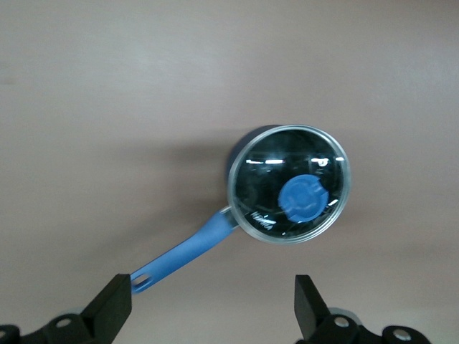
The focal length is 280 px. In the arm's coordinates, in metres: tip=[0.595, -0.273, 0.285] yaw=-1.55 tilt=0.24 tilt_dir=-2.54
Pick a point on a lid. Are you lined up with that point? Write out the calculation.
Lid: pixel (311, 182)
Going straight down, the gripper lands at: (199, 162)
Offset right in the image ≈ 0.129 m
Offset up in the image ≈ 0.002 m
Image right, in the arm's axes = (cos(yaw), sin(yaw)) = (cos(-1.55), sin(-1.55)) = (0.021, -1.000)
Image up, in the arm's axes = (-sin(yaw), cos(yaw)) = (1.000, 0.021)
Move = offset right · image right + offset up · image up = 0.129 · (0.021, -1.000) + 0.002 · (1.000, 0.021) = (0.005, -0.129) m
New position = tip + move = (0.595, -0.273) + (0.005, -0.129) = (0.600, -0.402) m
Distance to move = √(0.005² + (-0.129)²) = 0.129 m
Lined up (within 0.02 m)? 0.129 ≥ 0.02, so no
